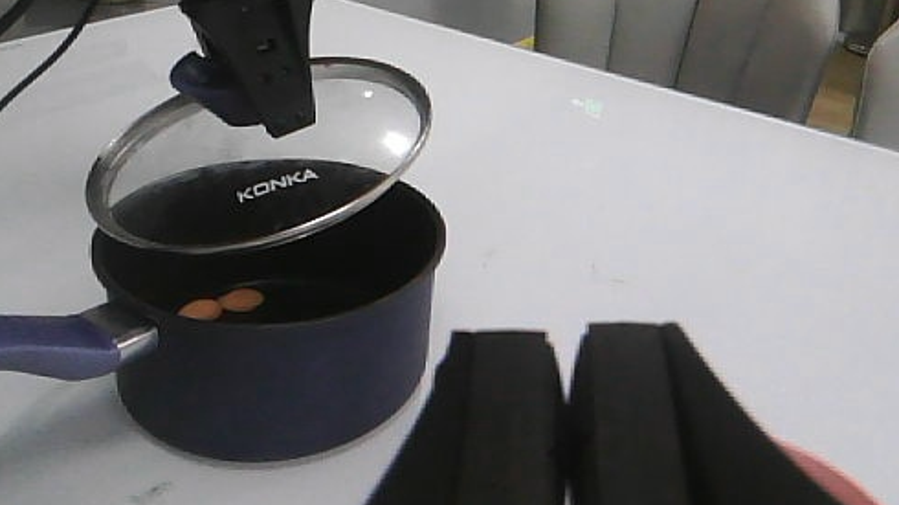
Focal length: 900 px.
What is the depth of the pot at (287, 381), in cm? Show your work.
True span ≈ 17.4 cm
Edge pixels: (30, 372), (430, 306)
Span in pixels = √((430 - 30)² + (372 - 306)²) = 405 px
Depth = focal length · true span / span in pixels = 900 · 17.4 / 405 = 38.7 cm
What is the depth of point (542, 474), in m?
0.100
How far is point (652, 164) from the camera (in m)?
0.806
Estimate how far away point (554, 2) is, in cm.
144.4
